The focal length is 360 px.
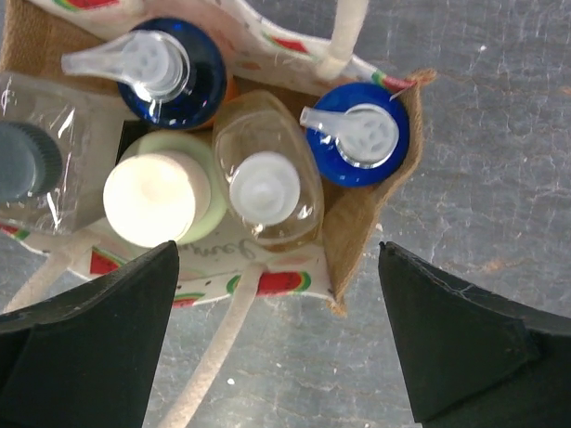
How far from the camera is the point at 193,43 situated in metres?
0.171

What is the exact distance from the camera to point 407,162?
184 mm

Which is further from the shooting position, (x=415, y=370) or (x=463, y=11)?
(x=463, y=11)

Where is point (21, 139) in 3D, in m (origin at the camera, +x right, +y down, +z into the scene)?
(-0.112, -0.031, 0.150)

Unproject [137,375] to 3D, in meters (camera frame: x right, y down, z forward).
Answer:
(-0.044, 0.048, 0.107)

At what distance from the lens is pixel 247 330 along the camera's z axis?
1.217 feet

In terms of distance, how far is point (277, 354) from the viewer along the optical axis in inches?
14.85

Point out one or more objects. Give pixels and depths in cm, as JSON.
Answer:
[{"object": "white-capped beige bottle", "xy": [264, 179], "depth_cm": 15.1}, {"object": "cream-capped bottle", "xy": [162, 198], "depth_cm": 17.8}, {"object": "cream handles", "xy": [351, 27], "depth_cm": 14.2}, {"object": "dark cap", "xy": [21, 160], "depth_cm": 15.2}, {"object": "corner pump bottle", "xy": [360, 132], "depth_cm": 15.3}]

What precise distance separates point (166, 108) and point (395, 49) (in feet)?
0.718

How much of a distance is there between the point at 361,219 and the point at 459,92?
0.192 meters

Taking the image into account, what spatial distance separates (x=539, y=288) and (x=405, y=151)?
11.00 inches

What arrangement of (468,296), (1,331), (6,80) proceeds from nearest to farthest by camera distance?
(1,331), (468,296), (6,80)

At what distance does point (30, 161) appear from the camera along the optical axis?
15.2 centimetres

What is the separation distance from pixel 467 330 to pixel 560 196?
33.9 centimetres

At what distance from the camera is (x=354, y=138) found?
0.155 metres

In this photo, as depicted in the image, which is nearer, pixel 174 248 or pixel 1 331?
pixel 1 331

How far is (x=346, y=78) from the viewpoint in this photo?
0.195m

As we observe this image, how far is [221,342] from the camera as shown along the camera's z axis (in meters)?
0.173
